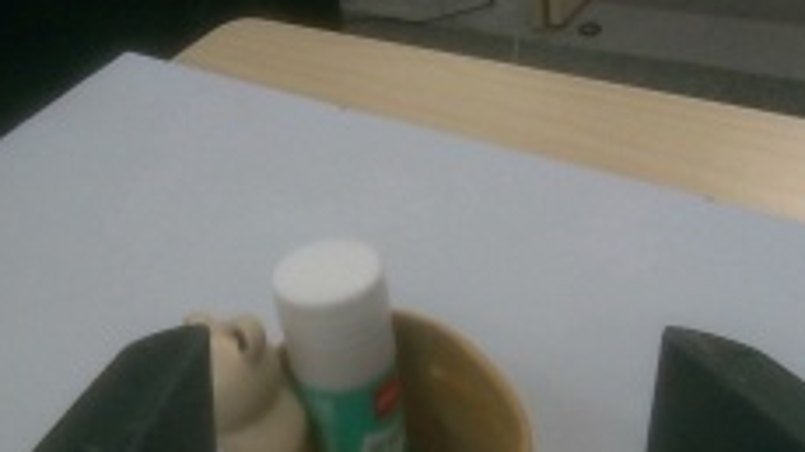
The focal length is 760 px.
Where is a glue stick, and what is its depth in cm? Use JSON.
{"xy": [330, 275], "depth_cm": 17.0}
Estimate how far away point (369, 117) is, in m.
0.410
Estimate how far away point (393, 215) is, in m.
0.351
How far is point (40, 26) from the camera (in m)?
0.945
